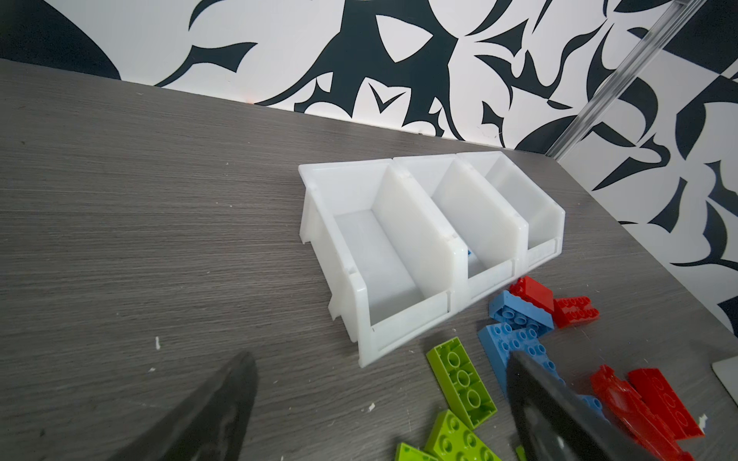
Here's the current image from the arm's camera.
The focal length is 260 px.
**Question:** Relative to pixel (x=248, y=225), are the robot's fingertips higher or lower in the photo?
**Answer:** Lower.

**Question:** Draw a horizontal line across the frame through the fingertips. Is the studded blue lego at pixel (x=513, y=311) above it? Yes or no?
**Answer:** Yes.

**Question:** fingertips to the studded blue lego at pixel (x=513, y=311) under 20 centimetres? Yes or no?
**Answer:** No.

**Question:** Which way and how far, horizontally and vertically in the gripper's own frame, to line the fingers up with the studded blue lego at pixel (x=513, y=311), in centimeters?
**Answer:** Right: 16.3 centimetres, down: 13.8 centimetres.

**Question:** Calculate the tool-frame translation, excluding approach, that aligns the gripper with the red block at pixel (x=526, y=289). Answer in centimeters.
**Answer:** Right: 19.4 centimetres, down: 13.4 centimetres.

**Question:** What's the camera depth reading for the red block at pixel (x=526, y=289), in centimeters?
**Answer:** 33.0 centimetres.

